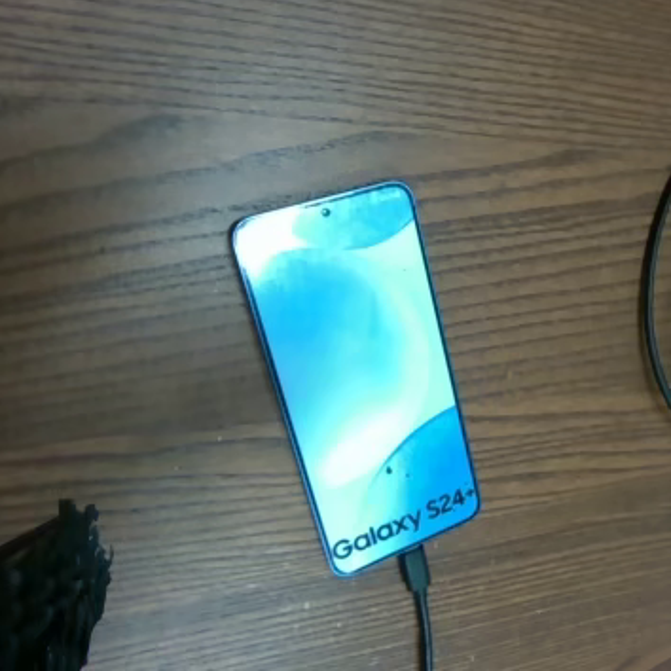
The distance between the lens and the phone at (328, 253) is 0.243 metres.
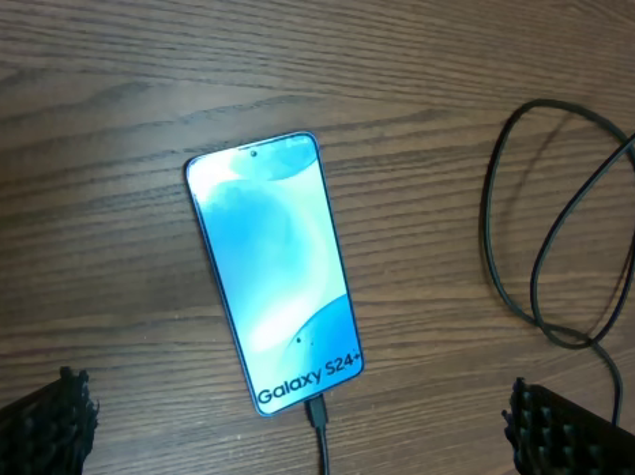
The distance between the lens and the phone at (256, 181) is 0.241 metres.
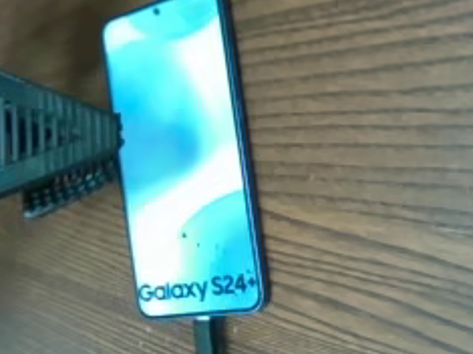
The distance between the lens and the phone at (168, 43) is 0.328 metres.
